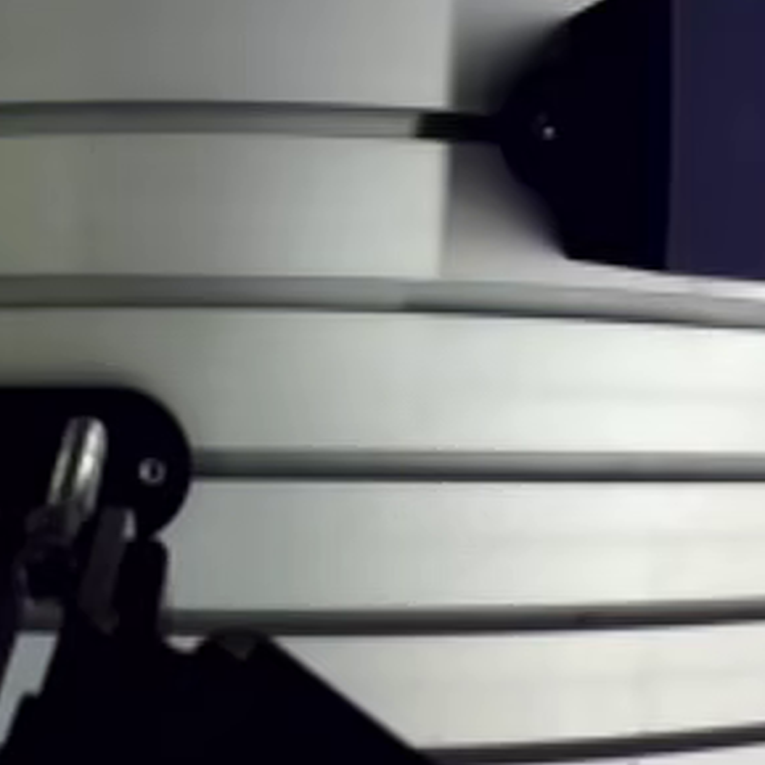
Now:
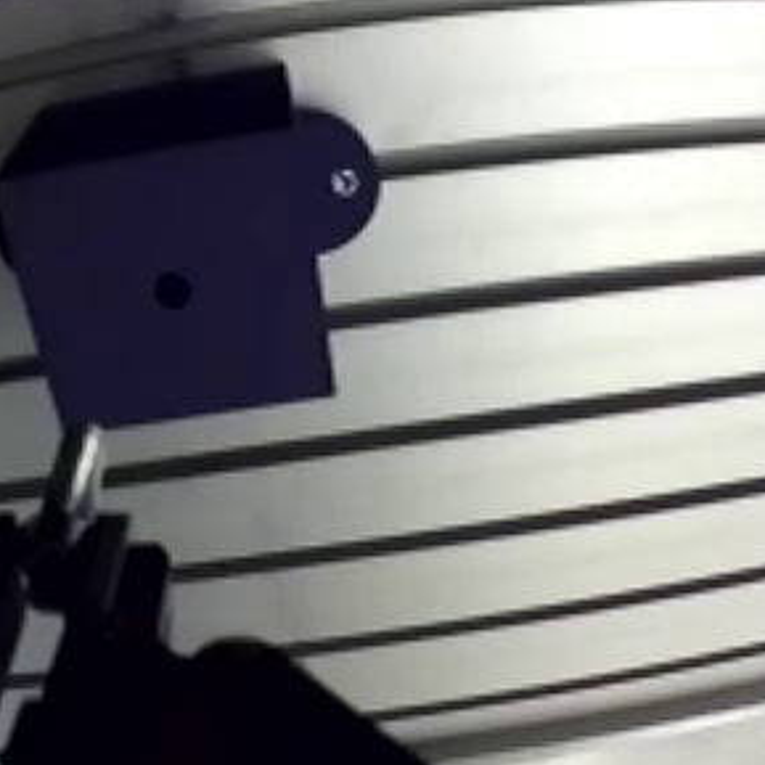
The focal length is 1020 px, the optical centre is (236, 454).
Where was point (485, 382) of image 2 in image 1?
out of view
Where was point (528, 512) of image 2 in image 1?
out of view
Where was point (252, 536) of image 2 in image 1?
[639, 577]
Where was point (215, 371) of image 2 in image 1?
out of view
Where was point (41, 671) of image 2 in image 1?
hidden
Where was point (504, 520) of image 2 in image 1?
out of view
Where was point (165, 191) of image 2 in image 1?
out of view
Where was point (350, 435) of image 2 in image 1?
[755, 468]
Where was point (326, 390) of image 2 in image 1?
out of view
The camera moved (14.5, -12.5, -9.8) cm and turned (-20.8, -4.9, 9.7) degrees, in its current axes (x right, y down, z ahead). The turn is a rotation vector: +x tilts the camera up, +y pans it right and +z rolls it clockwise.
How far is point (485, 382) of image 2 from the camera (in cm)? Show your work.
In image 1: out of view, so can't triangulate
Estimated depth ≈ 34.7 cm
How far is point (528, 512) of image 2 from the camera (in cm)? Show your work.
In image 1: out of view, so can't triangulate
Estimated depth ≈ 37.9 cm
